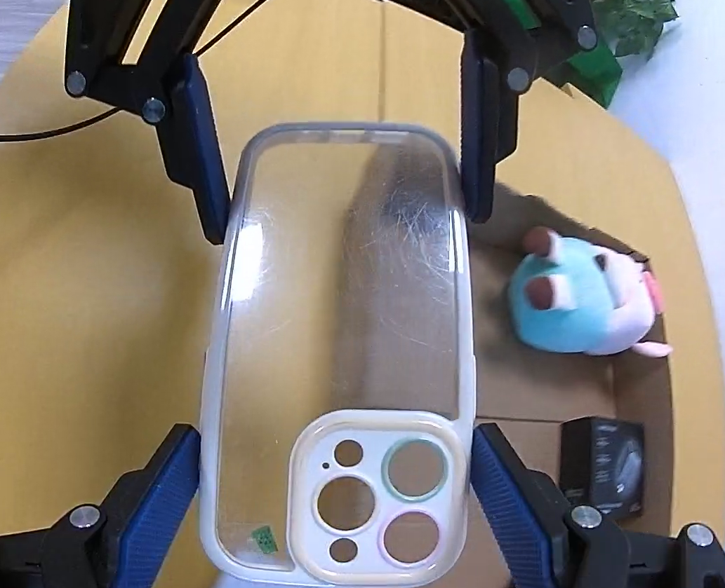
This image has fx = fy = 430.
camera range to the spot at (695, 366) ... 59.3 centimeters
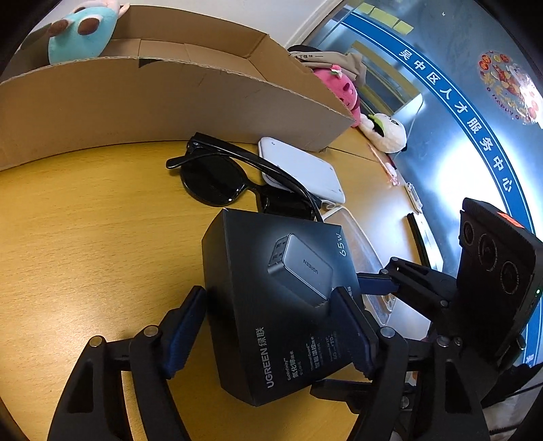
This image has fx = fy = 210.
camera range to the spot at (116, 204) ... 11.2 centimeters
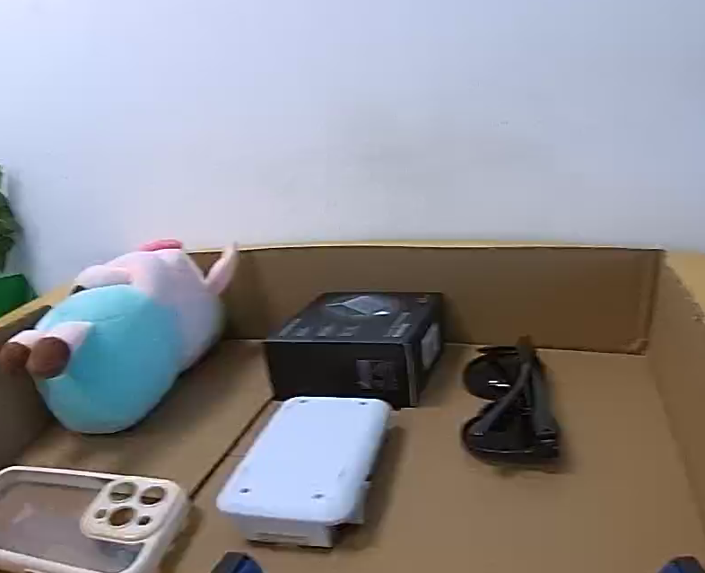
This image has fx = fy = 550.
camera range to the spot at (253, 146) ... 94.8 centimeters
